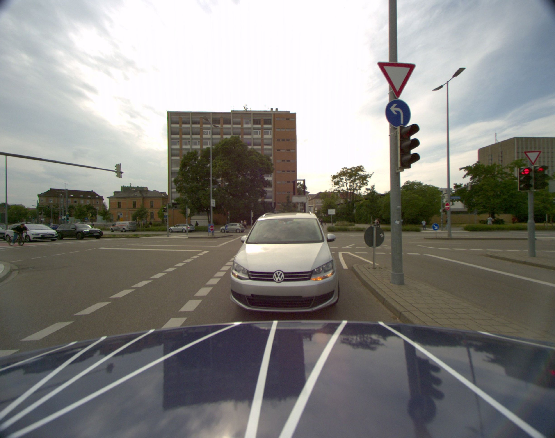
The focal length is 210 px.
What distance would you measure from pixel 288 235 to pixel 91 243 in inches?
715

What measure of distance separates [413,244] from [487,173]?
39.7m

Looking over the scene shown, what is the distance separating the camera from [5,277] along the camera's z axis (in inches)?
248

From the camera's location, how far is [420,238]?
17348 mm

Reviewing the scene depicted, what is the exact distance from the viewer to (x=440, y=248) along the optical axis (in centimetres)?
1111

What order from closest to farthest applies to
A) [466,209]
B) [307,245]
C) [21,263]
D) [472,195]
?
[307,245]
[21,263]
[472,195]
[466,209]

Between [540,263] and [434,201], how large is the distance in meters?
29.6

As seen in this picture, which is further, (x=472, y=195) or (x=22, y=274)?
(x=472, y=195)

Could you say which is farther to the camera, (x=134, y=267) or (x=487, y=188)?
(x=487, y=188)

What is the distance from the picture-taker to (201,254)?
32.6 ft

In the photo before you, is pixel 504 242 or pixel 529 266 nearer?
pixel 529 266

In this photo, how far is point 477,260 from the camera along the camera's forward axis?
26.1ft

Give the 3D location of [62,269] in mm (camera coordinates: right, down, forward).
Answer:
(-7941, 1881, 7490)

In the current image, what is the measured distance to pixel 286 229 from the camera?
14.4 ft

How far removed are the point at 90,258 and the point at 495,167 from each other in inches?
2329

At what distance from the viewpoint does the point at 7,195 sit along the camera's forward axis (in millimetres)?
30631

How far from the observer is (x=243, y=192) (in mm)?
41431

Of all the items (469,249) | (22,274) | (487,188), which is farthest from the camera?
(487,188)

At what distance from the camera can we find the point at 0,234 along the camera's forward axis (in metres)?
20.1

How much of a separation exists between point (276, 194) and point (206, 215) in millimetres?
24386

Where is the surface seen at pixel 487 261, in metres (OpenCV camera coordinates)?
(7.82, 1.59, 7.71)

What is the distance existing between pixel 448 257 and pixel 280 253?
28.5ft

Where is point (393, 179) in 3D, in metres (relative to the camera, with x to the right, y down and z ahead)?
(2.33, -0.79, 4.16)
